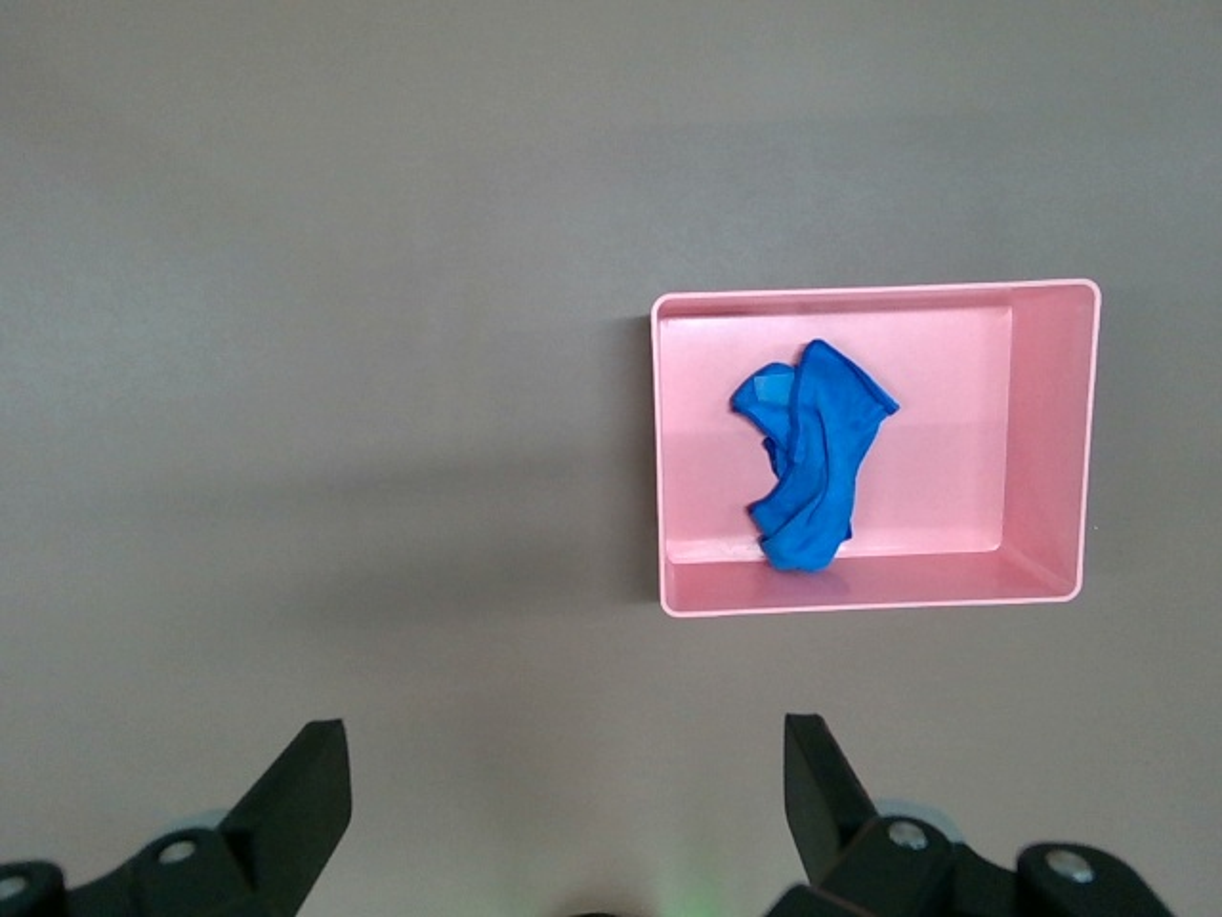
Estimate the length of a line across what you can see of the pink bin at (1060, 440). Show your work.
True size ≈ 33.0 cm
Opposite edges: (658, 456), (1089, 441)
Apparent size = √((1089 − 658)² + (456 − 441)²) = 431 px
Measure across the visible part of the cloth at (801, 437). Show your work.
True size ≈ 17.6 cm
Opposite edges: (762, 546), (835, 347)
Apparent size = √((835 − 762)² + (546 − 347)²) = 212 px
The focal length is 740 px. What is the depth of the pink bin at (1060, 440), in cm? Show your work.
Distance from the camera = focal length × true size / apparent size = 740 × 33.0 / 431 = 56.7 cm
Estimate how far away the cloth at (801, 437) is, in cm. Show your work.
Distance from the camera = focal length × true size / apparent size = 740 × 17.6 / 212 = 61.4 cm
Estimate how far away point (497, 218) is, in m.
0.608
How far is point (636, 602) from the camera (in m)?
0.663
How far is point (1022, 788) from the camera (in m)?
0.691
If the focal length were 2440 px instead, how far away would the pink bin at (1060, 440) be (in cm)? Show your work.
Distance from the camera = focal length × true size / apparent size = 2440 × 33.0 / 431 = 186.8 cm
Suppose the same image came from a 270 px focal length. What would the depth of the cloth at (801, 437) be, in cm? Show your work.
Distance from the camera = focal length × true size / apparent size = 270 × 17.6 / 212 = 22.4 cm
